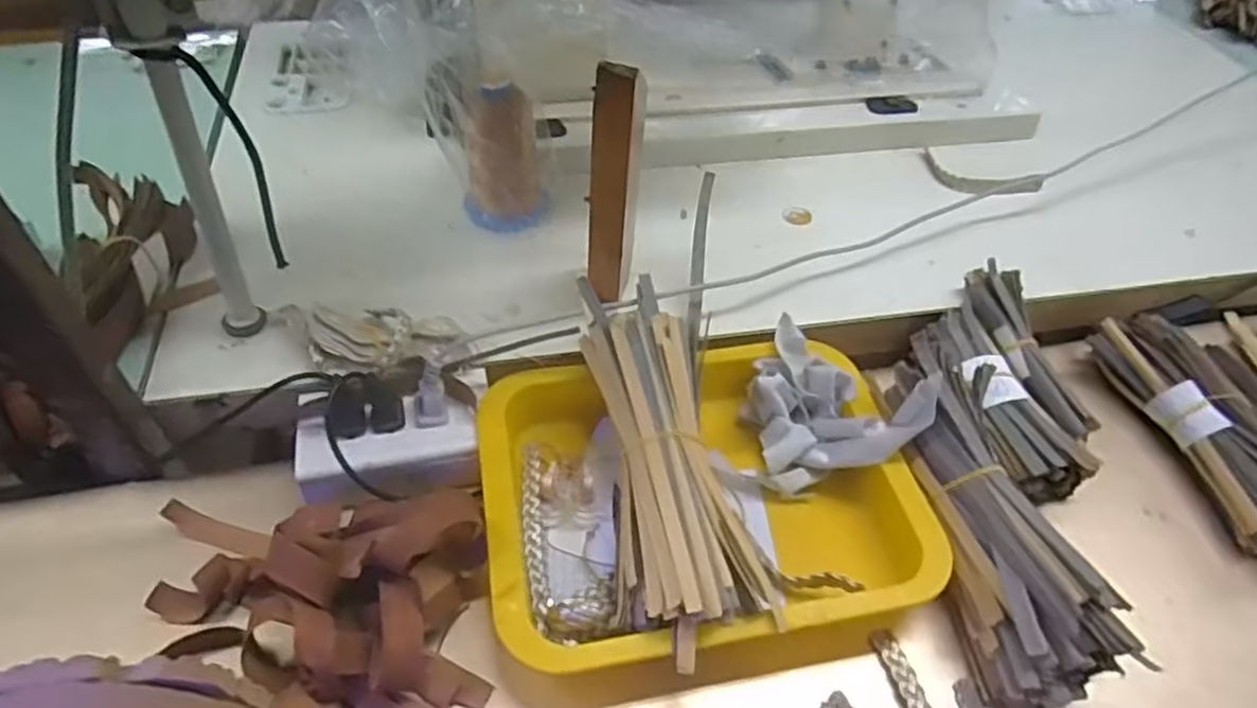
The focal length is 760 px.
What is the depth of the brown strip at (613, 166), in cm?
48.5
